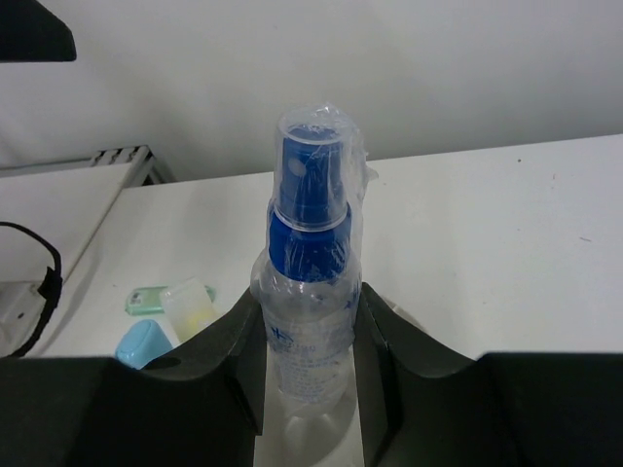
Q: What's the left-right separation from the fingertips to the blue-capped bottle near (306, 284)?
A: Left by 1 millimeter
